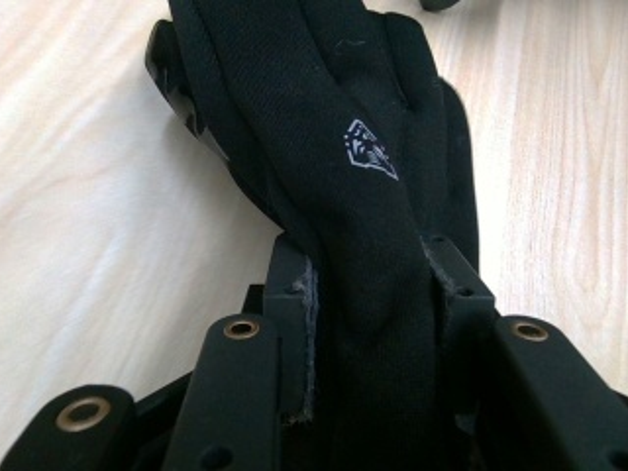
Q1. How much distance separates the camera from the small white logo (millimetres)?
A1. 86 millimeters

Q2. What's the camera depth reading for the glove near <338, 108> (millimetres)?
A2. 88 millimeters

Q3. How far does the camera sit from the spot at <201, 93> (millimetres)?
A3. 93 millimeters

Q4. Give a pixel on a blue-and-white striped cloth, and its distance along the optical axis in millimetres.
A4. This image doesn't seem to have a blue-and-white striped cloth in it.

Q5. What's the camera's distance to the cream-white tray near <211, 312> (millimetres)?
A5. No cream-white tray in view, so I can't say.

